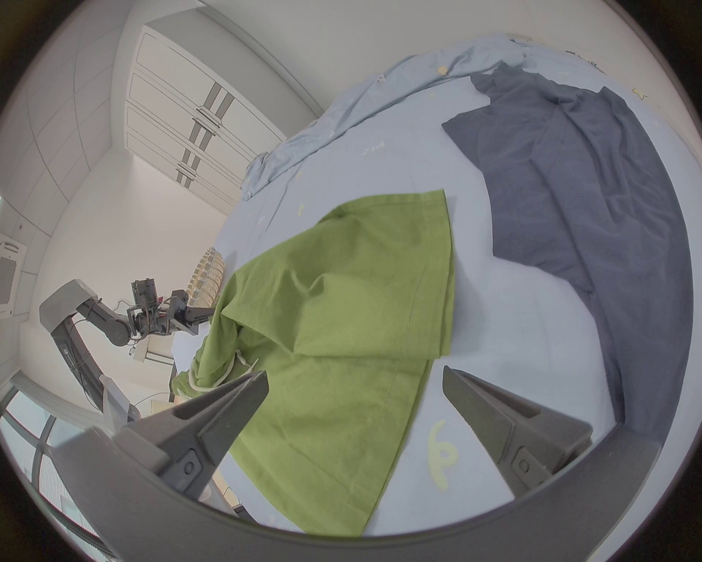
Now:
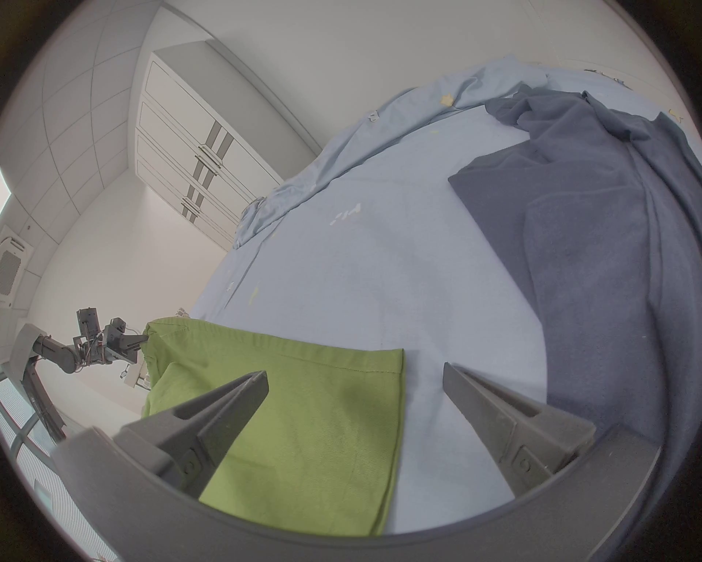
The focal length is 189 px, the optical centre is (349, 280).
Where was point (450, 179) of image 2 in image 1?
[443, 125]
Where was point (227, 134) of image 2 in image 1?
[227, 94]
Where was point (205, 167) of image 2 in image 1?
[203, 128]
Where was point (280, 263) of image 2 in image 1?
[320, 185]
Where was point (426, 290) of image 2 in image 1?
[433, 170]
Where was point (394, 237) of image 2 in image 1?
[412, 154]
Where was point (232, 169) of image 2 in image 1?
[232, 128]
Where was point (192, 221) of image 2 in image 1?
[187, 186]
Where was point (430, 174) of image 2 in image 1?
[430, 122]
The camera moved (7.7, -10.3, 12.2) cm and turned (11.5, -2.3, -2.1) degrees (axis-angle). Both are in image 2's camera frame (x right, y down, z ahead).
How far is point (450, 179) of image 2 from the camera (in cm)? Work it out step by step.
Same point in image 1: (443, 125)
Lens distortion: too large to triangulate
Depth ≈ 15.6 cm
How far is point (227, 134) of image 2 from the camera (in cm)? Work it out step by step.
Same point in image 1: (227, 94)
Lens distortion: too large to triangulate
Depth ≈ 87.4 cm
